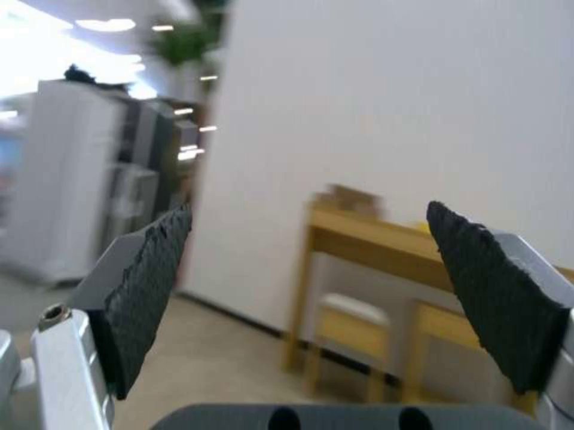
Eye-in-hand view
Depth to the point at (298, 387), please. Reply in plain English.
Relative to the camera, the point at (298, 387) sits at a depth of 1.58 m.
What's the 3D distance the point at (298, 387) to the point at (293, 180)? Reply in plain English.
Straight-line distance, the point at (298, 387) to the point at (293, 180): 1.12 m.
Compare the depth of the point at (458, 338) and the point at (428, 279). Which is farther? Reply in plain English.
Between the point at (458, 338) and the point at (428, 279), the greater distance from the camera belongs to the point at (428, 279).
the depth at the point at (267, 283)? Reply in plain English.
The depth of the point at (267, 283) is 2.25 m.
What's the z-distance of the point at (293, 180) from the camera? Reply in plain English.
The range from the camera to the point at (293, 180) is 2.24 m.
